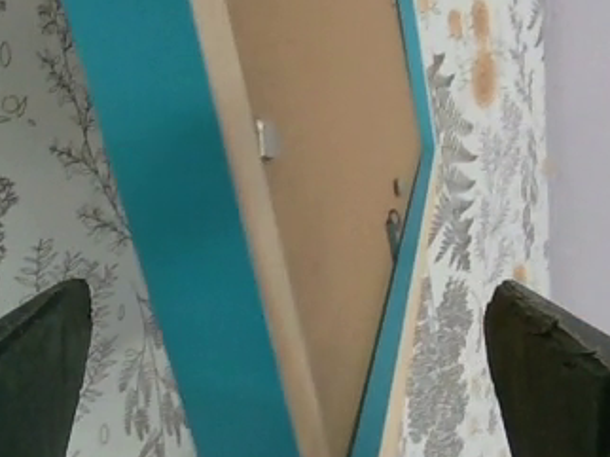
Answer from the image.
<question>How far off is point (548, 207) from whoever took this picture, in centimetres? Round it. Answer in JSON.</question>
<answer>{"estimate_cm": 65}</answer>
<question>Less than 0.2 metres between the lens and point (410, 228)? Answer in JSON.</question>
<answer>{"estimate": false}</answer>
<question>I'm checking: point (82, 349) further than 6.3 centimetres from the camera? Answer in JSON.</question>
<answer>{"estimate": true}</answer>
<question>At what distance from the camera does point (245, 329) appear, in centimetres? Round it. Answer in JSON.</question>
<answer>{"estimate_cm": 12}</answer>
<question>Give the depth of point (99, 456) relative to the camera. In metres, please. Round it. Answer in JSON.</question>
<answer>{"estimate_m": 0.29}</answer>
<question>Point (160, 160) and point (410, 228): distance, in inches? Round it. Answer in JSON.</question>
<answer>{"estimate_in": 9}</answer>
